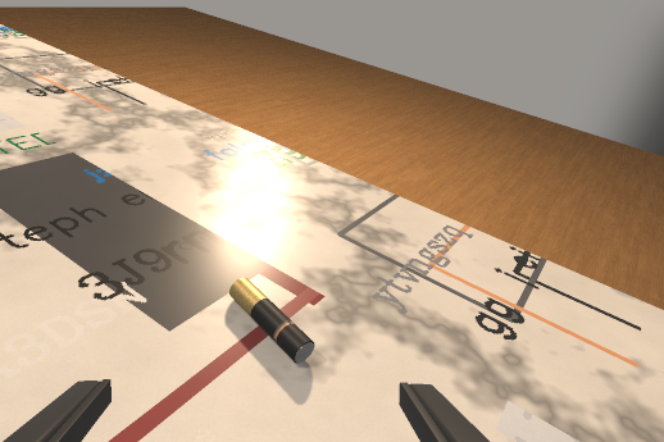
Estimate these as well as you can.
1. How far is it, along the gripper's heading, from the fingertips to the battery? Round it.
6 centimeters.
2. How far is it, along the gripper's heading, from the fingertips to the surface at (392, 434)? Round it.
3 centimeters.
3. what correction lines the end effector up with the surface at (392, 434)? horizontal and vertical
Round it.
5 centimeters right and 3 centimeters down.
